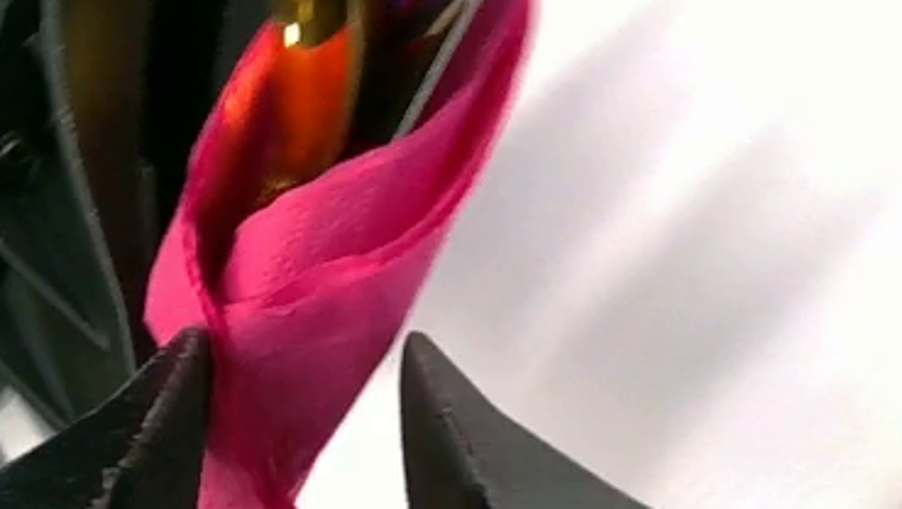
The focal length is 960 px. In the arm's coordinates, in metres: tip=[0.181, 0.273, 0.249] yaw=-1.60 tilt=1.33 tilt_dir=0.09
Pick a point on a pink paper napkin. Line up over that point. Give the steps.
Pink paper napkin: pixel (301, 287)
Going straight down, the gripper lands at: (301, 351)
Gap right in the image ~ 0.006 m
Gap up in the image ~ 0.005 m
Image right, in the arm's axes = (cos(yaw), sin(yaw)) = (cos(-1.60), sin(-1.60)) = (-0.029, -1.000)
Image up, in the arm's axes = (-sin(yaw), cos(yaw)) = (1.000, -0.029)
Move = gap right * image right + gap up * image up = 0.006 * (-0.029, -1.000) + 0.005 * (1.000, -0.029) = (0.005, -0.006) m
Target = tip + move = (0.181, 0.273) + (0.005, -0.006) = (0.186, 0.267) m
Length of the move = sqrt(0.005**2 + (-0.006)**2) = 0.008 m
Already lined up (within 0.02 m)? 0.008 < 0.02, so yes
